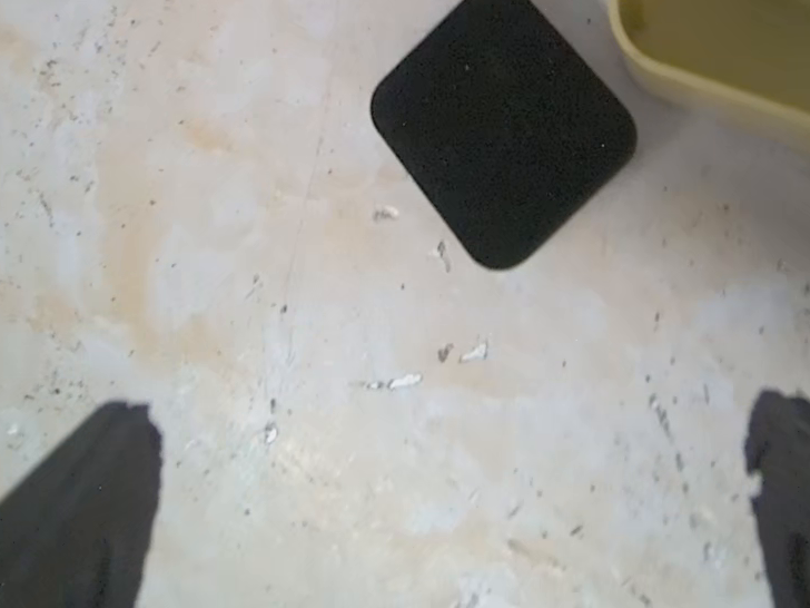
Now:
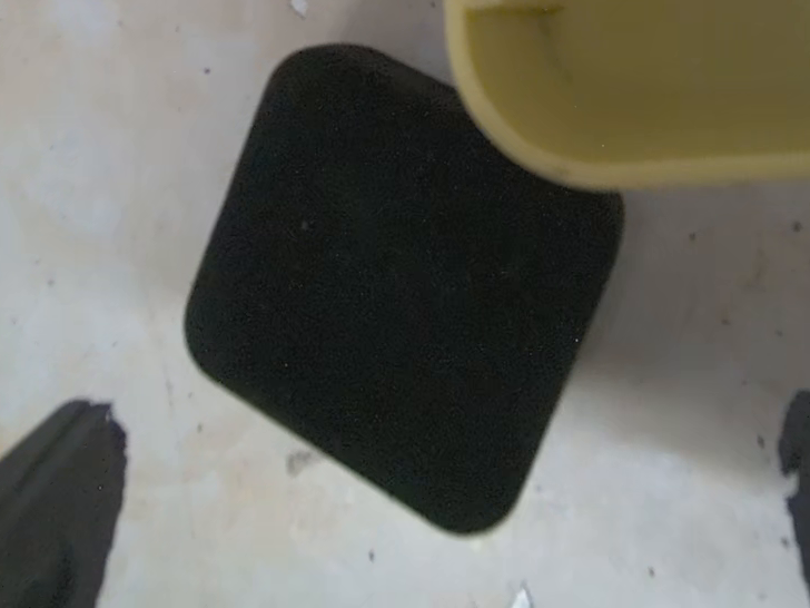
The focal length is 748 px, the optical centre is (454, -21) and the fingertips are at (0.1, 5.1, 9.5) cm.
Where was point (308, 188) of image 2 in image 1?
[473, 51]
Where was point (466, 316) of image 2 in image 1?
[532, 154]
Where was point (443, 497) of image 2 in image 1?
[483, 242]
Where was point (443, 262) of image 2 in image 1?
[532, 120]
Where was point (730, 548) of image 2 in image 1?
[616, 372]
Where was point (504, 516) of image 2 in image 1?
[510, 268]
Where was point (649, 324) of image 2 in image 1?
[620, 223]
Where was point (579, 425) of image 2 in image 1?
[557, 262]
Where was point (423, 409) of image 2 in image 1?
[489, 190]
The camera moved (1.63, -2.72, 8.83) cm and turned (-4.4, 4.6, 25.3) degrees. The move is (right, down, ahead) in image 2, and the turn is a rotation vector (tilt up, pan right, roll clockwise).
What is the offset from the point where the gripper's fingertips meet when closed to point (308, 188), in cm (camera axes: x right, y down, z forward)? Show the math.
In image 1: (473, 51)
Lens distortion: small
Corrected for the turn = (473, 51) rotated by (4.4, -4.6, -25.3) degrees = (431, -7)
Disparity in y = -7 - 188 = -195 px
Pixels from centre = -7 - (-21) = 14 px
Depth = (focal length * move down - pixels from centre * move ahead) / disparity = (748 * (-2.72) - 14 * 8.83) / (-195) = (-2034.56 - 123.62) / (-195) = -2158.18 / (-195) = 11.1 cm
Right of the camera ≈ -2.1 cm
Down from the camera ≈ 2.9 cm
From the fingertips = (right, down, depth) - fingertips = (-2.1, 2.9, 11.1) - (0.1, 5.1, 9.5) = (-2.2, -2.2, 1.6) cm
Is that point where the fingertips would close? no
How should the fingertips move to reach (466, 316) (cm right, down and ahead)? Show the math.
In image 1: (532, 154)
Lens distortion: small
Corrected for the turn = (532, 154) rotated by (4.4, -4.6, -25.3) degrees = (526, 59)
Disparity in y = 59 - 316 = -257 px
Pixels from centre = 59 - (-21) = 80 px
Depth = (focal length * move down - pixels from centre * move ahead) / disparity = (748 * (-2.72) - 80 * 8.83) / (-257) = (-2034.56 - 706.4) / (-257) = -2740.96 / (-257) = 10.7 cm
Right of the camera ≈ 0.2 cm
Down from the camera ≈ 4.5 cm
From the fingertips = (right, down, depth) - fingertips = (0.2, 4.5, 10.7) - (0.1, 5.1, 9.5) = (0.1, -0.6, 1.2) cm
Is that point where the fingertips would close? maybe
